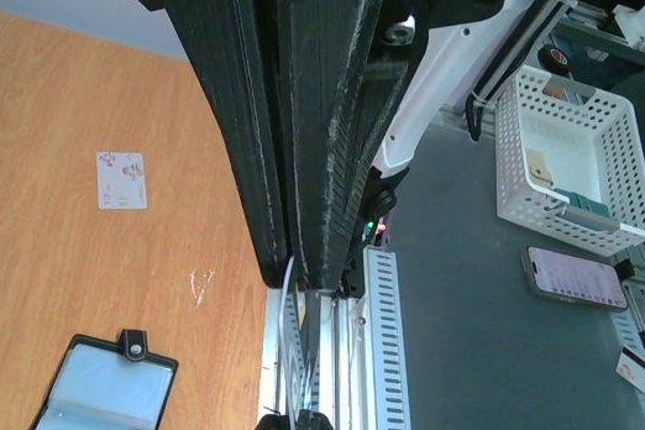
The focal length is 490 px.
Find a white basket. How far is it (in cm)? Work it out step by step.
Position in the image: (572, 162)
Opposite edges: (496, 164), (644, 160)
Apparent size = √((644 - 496)² + (164 - 160)²) = 148 px
Real size ≈ 22.8 cm
Depth = focal length · real size / apparent size = 490 · 22.8 / 148 = 75.5 cm
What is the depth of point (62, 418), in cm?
42.3
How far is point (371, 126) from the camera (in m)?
0.113
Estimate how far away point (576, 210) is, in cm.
66.1
